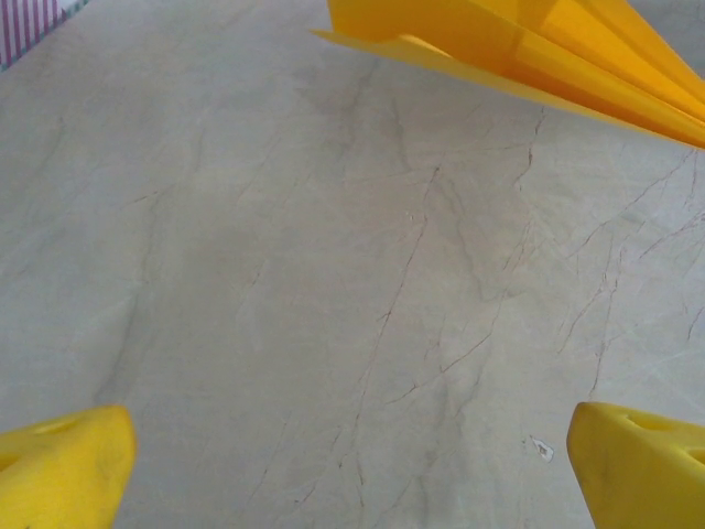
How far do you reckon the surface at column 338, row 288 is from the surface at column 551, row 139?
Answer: 0.155 metres
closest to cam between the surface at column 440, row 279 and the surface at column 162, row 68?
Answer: the surface at column 440, row 279
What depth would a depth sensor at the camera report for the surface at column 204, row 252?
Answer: 0.266 metres
